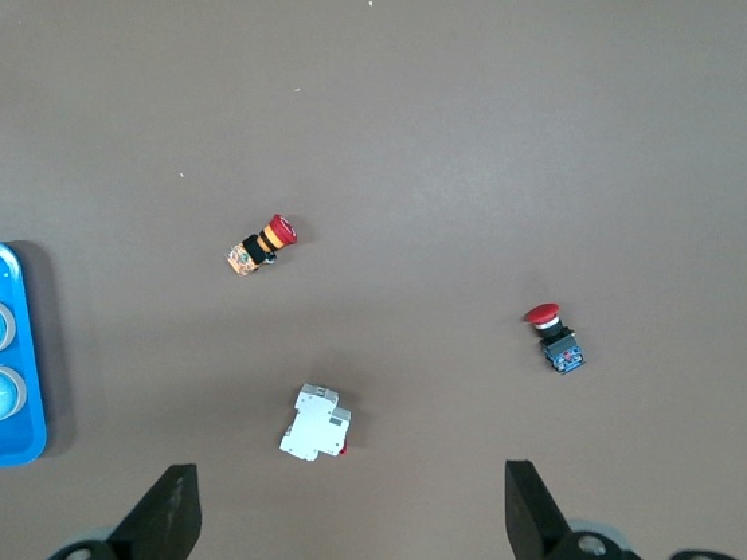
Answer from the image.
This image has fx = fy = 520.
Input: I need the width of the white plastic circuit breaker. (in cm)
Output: About 6 cm across.
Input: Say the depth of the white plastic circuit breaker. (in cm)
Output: I'd estimate 60 cm.
